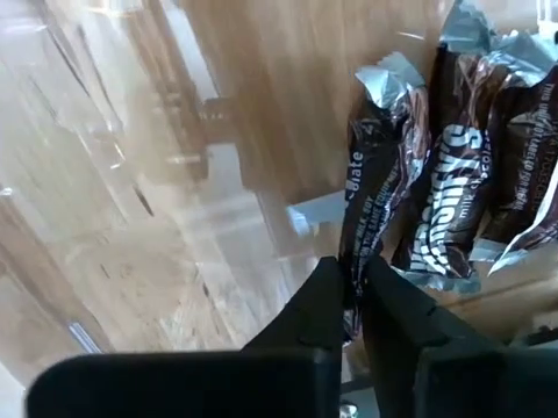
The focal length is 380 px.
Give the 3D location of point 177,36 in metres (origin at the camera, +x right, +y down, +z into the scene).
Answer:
(-0.027, -0.046, 0.104)

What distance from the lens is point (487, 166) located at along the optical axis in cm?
10.0

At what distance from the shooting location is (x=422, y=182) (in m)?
0.104

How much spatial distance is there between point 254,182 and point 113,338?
0.279 ft

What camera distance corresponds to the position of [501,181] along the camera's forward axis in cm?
10.3

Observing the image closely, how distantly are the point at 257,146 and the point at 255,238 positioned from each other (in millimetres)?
33

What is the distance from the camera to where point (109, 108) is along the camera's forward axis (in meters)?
0.113

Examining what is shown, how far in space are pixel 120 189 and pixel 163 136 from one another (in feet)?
0.076

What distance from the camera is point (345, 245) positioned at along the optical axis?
0.096m

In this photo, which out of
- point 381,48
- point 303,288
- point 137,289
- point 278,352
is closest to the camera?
point 278,352

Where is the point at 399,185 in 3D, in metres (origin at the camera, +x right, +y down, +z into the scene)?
(0.029, -0.006, 0.089)

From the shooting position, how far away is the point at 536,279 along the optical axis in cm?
13.9

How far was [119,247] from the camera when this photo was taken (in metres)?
0.134

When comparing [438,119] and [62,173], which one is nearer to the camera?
[438,119]

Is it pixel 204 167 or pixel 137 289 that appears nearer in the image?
pixel 204 167

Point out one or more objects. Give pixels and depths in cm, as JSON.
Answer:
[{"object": "dark-wrapped candy bar", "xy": [374, 199], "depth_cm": 9.1}]

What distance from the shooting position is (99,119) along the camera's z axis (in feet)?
0.375

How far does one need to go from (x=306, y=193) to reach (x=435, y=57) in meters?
0.055
